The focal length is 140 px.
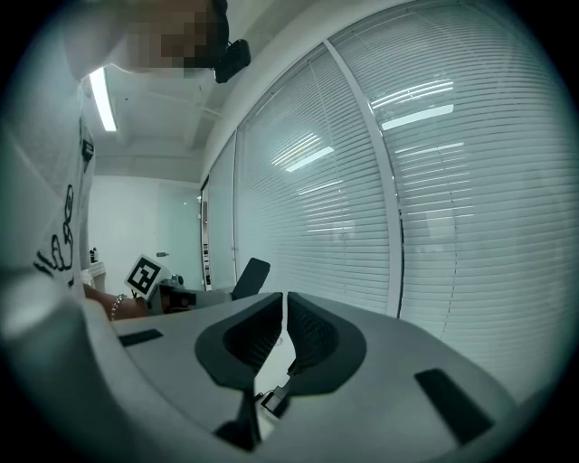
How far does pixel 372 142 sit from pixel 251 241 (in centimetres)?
82.4

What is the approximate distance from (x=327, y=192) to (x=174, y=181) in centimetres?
311.7

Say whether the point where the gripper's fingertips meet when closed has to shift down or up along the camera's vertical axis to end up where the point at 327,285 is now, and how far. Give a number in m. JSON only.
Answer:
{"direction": "down", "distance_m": 0.163}

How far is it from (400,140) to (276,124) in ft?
2.333

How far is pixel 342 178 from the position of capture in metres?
0.451

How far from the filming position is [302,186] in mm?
585

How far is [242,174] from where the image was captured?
1.012 metres

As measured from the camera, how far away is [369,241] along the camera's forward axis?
39.0 centimetres

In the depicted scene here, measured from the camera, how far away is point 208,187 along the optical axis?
1860mm

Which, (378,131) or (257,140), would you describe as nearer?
(378,131)

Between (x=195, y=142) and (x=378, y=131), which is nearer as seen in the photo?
(x=378, y=131)

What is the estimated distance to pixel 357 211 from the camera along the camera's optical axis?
0.417 metres

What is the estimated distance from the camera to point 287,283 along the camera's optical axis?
657 mm

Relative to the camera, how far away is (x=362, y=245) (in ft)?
1.334

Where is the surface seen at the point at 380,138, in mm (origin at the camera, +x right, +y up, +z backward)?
(261, 264, -311)

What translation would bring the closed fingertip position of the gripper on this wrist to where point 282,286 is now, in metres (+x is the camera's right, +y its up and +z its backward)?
(-0.033, -0.242, -0.574)

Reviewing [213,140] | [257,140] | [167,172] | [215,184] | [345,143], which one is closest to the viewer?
[345,143]

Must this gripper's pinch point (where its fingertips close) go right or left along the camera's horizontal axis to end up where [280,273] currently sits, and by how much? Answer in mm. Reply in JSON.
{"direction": "left", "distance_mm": 48}

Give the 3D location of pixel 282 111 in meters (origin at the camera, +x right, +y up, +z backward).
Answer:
(-0.047, 0.723, -0.683)

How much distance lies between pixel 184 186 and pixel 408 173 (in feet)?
10.850

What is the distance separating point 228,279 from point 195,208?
2.072 metres

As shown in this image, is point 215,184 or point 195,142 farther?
point 195,142

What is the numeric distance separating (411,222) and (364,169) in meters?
0.219

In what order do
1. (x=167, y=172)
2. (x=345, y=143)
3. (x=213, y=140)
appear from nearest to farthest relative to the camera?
(x=345, y=143) → (x=213, y=140) → (x=167, y=172)

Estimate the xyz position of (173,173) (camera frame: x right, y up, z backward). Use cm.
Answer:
(-239.0, 115.4, -216.6)

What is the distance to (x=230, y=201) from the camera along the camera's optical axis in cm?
114.9

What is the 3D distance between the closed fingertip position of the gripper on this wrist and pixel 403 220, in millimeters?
385
